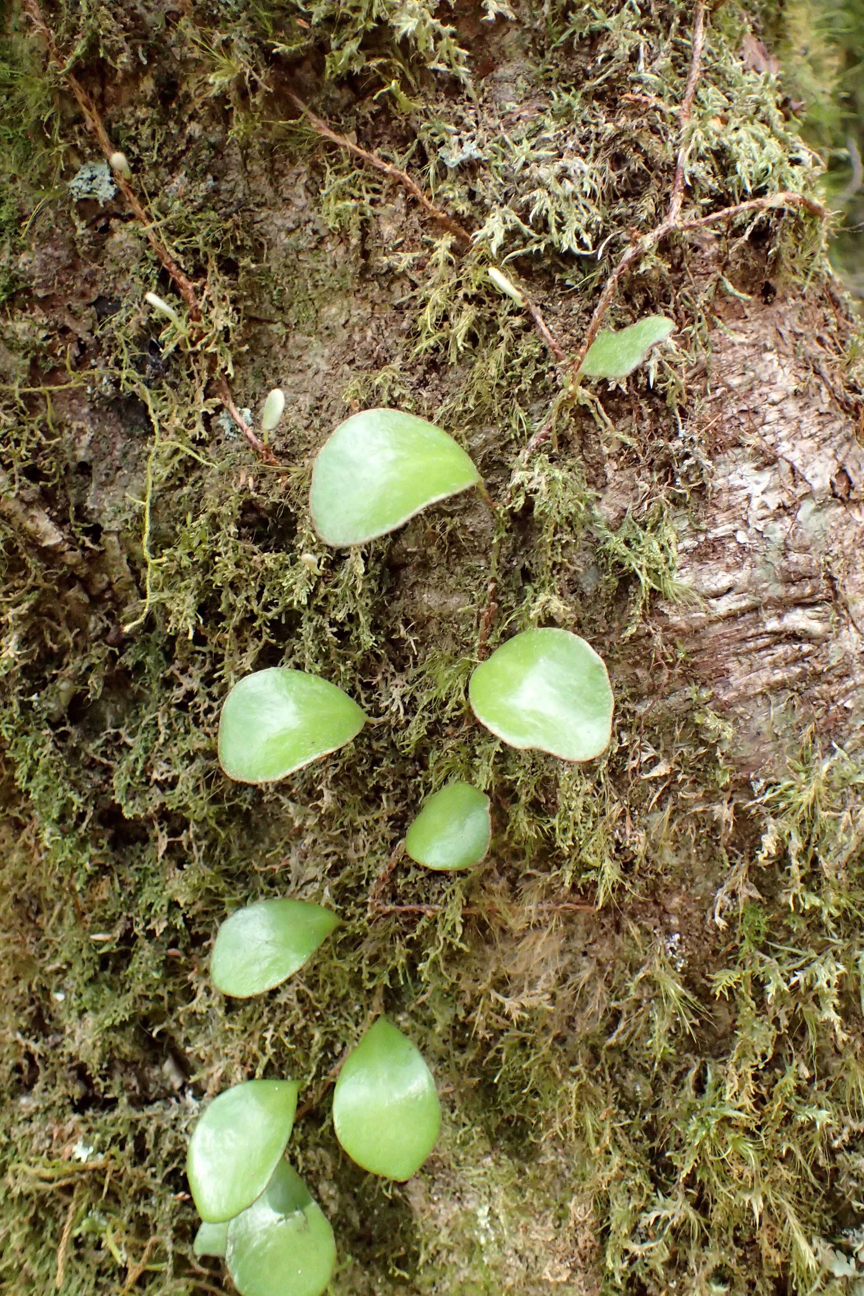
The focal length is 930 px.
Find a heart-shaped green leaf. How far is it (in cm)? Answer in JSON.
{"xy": [386, 1104], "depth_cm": 13.2}
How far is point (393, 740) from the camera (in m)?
0.156
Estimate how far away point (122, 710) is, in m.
0.165
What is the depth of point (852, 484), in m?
0.149
